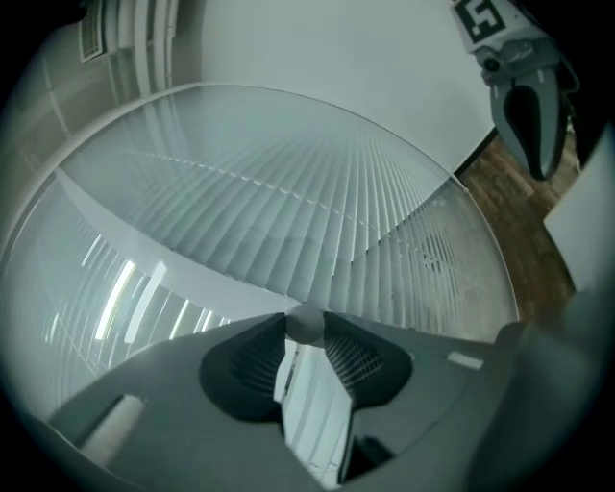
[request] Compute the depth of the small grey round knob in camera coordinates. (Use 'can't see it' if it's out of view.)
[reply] 9.9 cm
